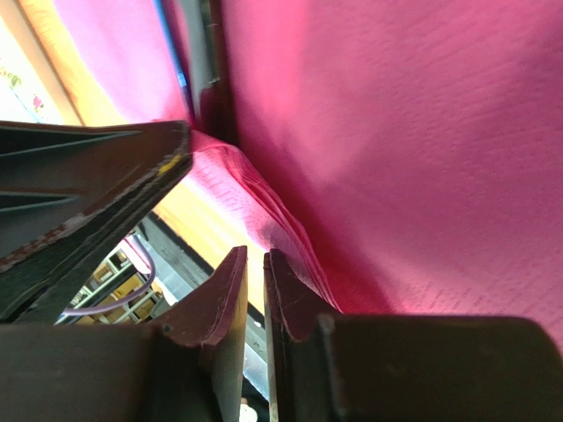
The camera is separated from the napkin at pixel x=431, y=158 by 82 mm.
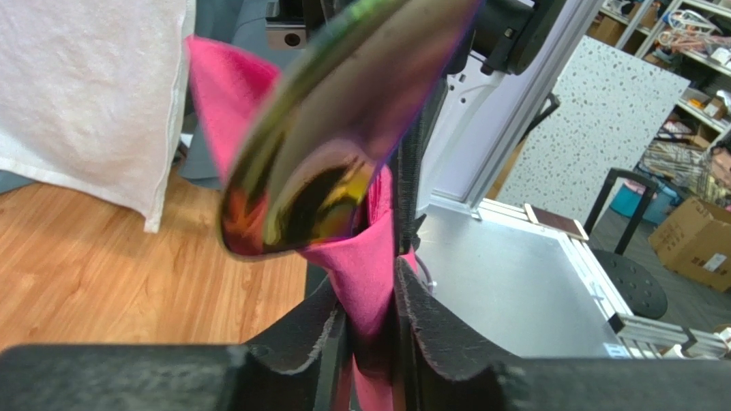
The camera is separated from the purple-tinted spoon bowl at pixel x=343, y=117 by 70 mm.
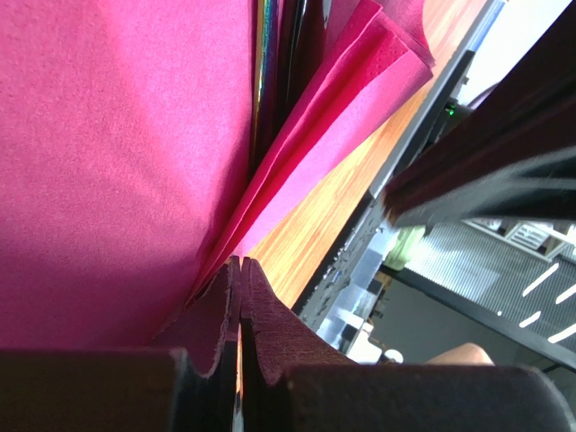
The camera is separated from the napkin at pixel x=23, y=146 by 57 mm.
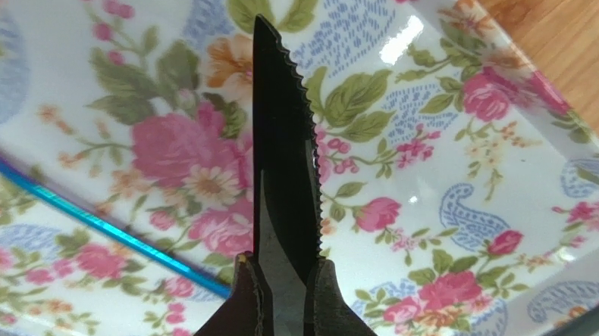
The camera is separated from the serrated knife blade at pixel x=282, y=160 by 110 mm.
